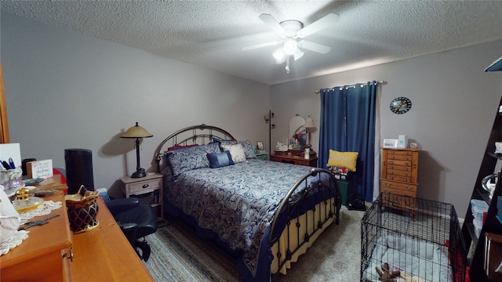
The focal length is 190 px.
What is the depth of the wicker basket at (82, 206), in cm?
104.2
